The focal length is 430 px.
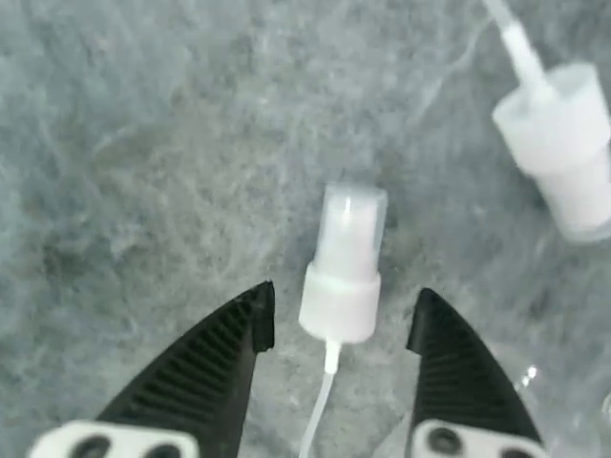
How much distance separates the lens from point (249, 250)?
13.7cm

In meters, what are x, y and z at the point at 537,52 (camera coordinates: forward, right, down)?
(0.114, 0.063, -0.046)

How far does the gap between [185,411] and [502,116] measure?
0.349 feet

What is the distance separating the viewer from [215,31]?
0.378ft

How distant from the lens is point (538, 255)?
5.23 inches

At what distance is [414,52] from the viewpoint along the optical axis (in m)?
0.115

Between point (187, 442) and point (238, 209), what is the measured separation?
74mm

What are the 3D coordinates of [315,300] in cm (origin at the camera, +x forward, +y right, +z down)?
(12.8, 0.4, 2.1)

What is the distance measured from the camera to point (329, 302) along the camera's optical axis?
0.126 meters

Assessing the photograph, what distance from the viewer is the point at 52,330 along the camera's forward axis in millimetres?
151

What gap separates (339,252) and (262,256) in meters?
0.028

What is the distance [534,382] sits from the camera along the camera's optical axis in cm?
14.9

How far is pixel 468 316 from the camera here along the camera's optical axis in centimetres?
14.1

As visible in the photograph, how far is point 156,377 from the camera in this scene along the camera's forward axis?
0.091 meters

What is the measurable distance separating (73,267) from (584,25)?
165mm

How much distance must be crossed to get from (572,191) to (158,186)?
116mm

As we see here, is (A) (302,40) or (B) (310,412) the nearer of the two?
(A) (302,40)

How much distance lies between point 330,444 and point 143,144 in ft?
0.419

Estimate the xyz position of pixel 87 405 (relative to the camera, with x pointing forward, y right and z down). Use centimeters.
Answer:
(16.3, -8.1, 6.7)
